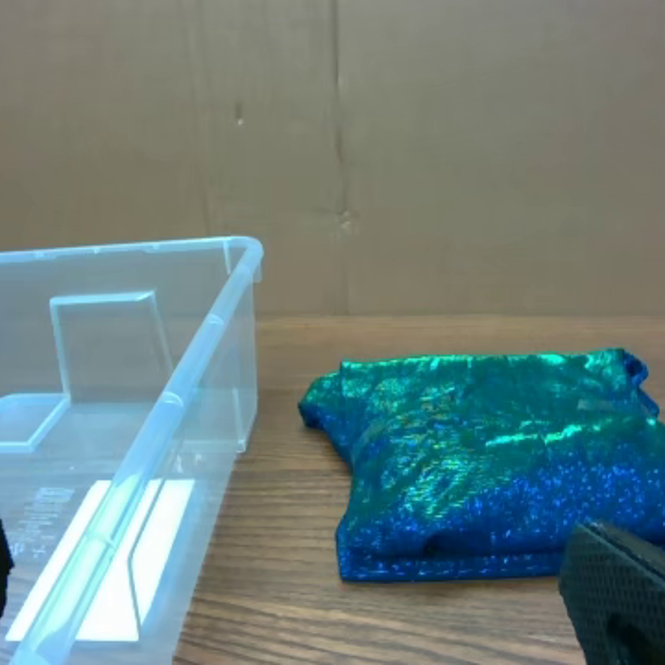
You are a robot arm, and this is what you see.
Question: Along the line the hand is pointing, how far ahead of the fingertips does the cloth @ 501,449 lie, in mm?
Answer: I'd say 200 mm.

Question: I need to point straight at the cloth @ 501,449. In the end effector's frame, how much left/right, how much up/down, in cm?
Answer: Move 11.8 cm right and 12.5 cm down.

